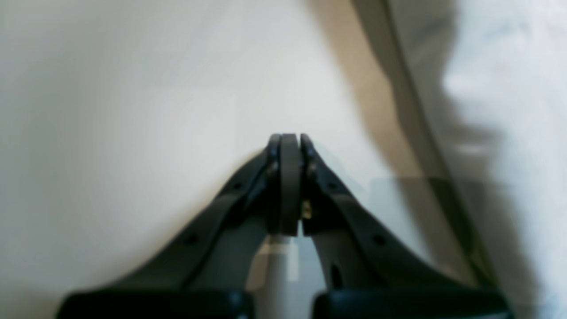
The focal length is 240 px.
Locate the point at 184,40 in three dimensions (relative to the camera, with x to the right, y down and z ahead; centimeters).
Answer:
(-5.1, -6.0, 11.8)

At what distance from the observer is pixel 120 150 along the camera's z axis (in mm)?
115

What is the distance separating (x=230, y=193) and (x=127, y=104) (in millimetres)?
77

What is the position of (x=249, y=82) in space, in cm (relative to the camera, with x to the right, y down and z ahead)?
(-1.9, -3.9, 11.8)

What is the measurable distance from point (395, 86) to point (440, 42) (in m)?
0.027

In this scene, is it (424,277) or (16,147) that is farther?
(16,147)

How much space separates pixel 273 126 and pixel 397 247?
0.076 m

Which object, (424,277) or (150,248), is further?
(150,248)

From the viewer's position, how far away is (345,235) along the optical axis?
7.0 cm

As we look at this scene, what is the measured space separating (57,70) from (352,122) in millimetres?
147

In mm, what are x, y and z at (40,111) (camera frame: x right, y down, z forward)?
(-123, -25, 117)

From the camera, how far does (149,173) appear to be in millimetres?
114

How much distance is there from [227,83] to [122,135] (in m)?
0.057

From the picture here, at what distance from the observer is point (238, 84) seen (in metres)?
0.118

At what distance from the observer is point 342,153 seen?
116 mm

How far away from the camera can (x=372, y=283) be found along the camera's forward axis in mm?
56

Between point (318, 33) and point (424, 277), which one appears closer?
point (424, 277)

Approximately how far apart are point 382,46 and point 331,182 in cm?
8.0

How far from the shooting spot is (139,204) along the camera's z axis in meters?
0.114

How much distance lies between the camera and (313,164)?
0.096 m

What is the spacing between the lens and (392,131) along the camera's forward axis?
0.387ft
